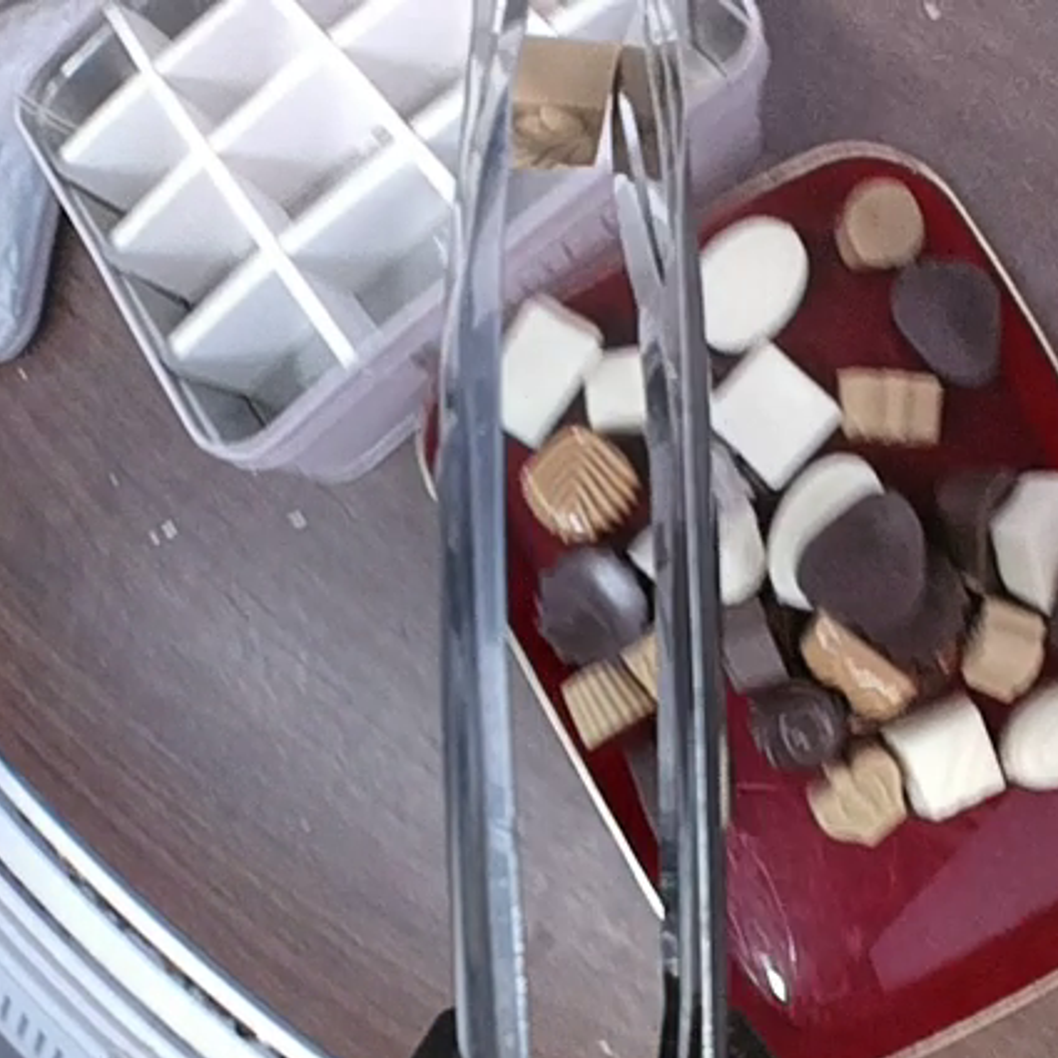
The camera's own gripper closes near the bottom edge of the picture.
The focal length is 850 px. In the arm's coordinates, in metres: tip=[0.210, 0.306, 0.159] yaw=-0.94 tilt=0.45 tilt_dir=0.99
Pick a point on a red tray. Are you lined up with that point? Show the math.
Red tray: pixel (912, 939)
Spot straight below the gripper: (593, 1044)
Gap right in the image ≈ 0.073 m
Gap up in the image ≈ -0.051 m, after correcting for the viewing angle (in raw pixels, the point is above the landing spot)
Image right, in the arm's axes = (cos(yaw), sin(yaw)) = (cos(-0.94), sin(-0.94)) = (0.590, -0.808)
Image up, in the arm's axes = (-sin(yaw), cos(yaw)) = (0.808, 0.590)
Move = gap right × image right + gap up × image up = 0.073 × (0.590, -0.808) + (-0.051) × (0.808, 0.590) = (0.002, -0.089) m
New position = tip + move = (0.210, 0.306) + (0.002, -0.089) = (0.212, 0.217) m
Distance to move = √(0.002² + (-0.089)²) = 0.089 m
Lined up (within 0.02 m)? 0.089 ≥ 0.02, so no
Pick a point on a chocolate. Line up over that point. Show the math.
Chocolate: pixel (947, 299)
Spot straight below the gripper: (593, 1044)
Gap right in the image ≈ 0.078 m
Gap up in the image ≈ 0.132 m
Image right, in the arm's axes = (cos(yaw), sin(yaw)) = (cos(-0.94), sin(-0.94)) = (0.590, -0.808)
Image up, in the arm's axes = (-sin(yaw), cos(yaw)) = (0.808, 0.590)
Move = gap right × image right + gap up × image up = 0.078 × (0.590, -0.808) + 0.132 × (0.808, 0.590) = (0.153, 0.015) m
New position = tip + move = (0.210, 0.306) + (0.153, 0.015) = (0.363, 0.321) m
Distance to move = √(0.153² + 0.015²) = 0.154 m
Already lined up (within 0.02 m)? 0.154 ≥ 0.02, so no
